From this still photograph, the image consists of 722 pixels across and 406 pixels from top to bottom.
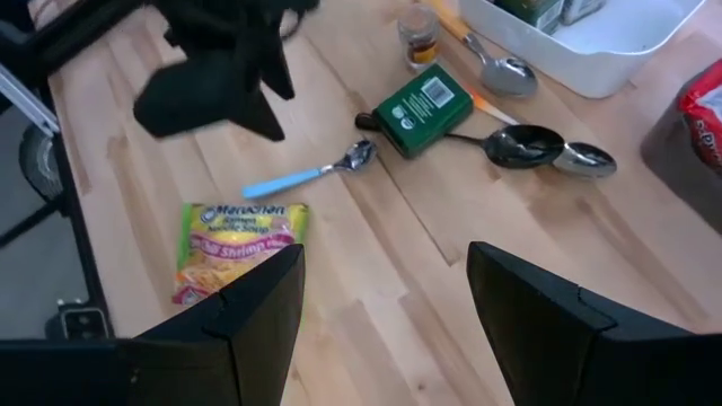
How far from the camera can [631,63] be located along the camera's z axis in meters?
0.279

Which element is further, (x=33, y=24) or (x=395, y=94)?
(x=33, y=24)

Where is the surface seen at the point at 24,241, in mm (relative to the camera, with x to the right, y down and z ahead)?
(-1572, 192, 1704)

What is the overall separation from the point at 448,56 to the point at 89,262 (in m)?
0.490

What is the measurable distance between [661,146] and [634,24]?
141 mm

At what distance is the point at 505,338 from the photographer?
0.306ft

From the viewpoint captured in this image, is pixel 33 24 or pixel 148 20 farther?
pixel 33 24

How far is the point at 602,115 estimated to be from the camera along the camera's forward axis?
0.335 metres

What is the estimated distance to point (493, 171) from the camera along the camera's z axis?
349 millimetres

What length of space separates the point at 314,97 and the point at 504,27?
0.694 ft

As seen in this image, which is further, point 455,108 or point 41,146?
point 41,146

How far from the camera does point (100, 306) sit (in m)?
0.424

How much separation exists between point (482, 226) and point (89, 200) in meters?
0.491

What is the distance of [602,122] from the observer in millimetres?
333

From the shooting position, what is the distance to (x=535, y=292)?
0.079 m

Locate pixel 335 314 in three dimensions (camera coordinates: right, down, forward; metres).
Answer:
(-0.023, 0.109, 0.355)

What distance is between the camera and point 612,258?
11.97 inches

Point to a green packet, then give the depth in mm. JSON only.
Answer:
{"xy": [423, 104], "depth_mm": 351}
